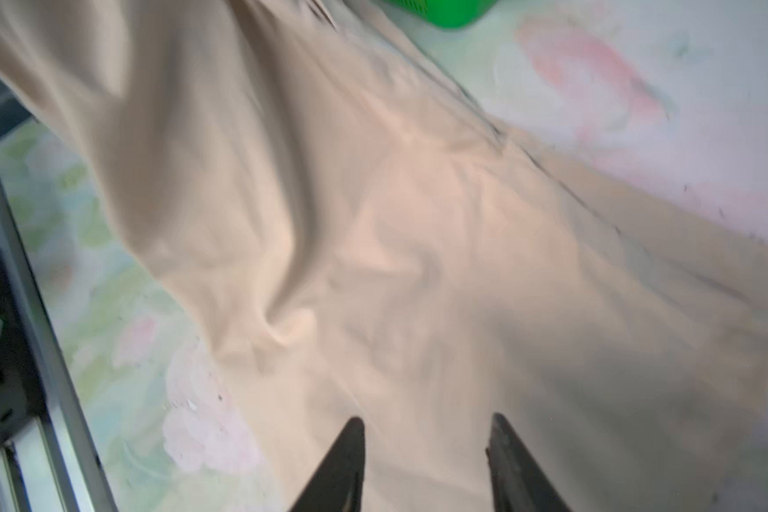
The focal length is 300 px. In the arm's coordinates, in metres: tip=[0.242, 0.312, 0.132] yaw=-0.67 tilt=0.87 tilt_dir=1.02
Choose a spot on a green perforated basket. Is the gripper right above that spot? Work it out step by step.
Green perforated basket: pixel (451, 6)
Going straight down, the gripper lands at: (442, 409)
Offset right in the image ~ 0.021 m
Offset up in the image ~ 0.350 m
Image right, in the arm's axes = (cos(yaw), sin(yaw)) = (cos(-0.67), sin(-0.67)) = (0.784, -0.621)
Image up, in the arm's axes = (-sin(yaw), cos(yaw)) = (0.621, 0.784)
Move = offset right * image right + offset up * image up = 0.021 * (0.784, -0.621) + 0.350 * (0.621, 0.784) = (0.234, 0.261) m
Target = tip + move = (0.242, 0.312) + (0.234, 0.261) = (0.476, 0.573) m
Length of the move = sqrt(0.234**2 + 0.261**2) = 0.351 m
Lined up (within 0.02 m)? 0.351 >= 0.02, so no
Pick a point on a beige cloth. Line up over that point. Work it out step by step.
Beige cloth: pixel (413, 278)
Going straight down, the gripper lands at: (442, 409)
Offset right in the image ~ -0.021 m
Offset up in the image ~ 0.087 m
Image right, in the arm's axes = (cos(yaw), sin(yaw)) = (cos(-0.67), sin(-0.67)) = (0.784, -0.621)
Image up, in the arm's axes = (-sin(yaw), cos(yaw)) = (0.621, 0.784)
Move = offset right * image right + offset up * image up = -0.021 * (0.784, -0.621) + 0.087 * (0.621, 0.784) = (0.038, 0.081) m
Target = tip + move = (0.242, 0.312) + (0.038, 0.081) = (0.280, 0.393) m
Length of the move = sqrt(0.038**2 + 0.081**2) = 0.089 m
Lined up before the move (within 0.02 m)? 0.089 >= 0.02, so no
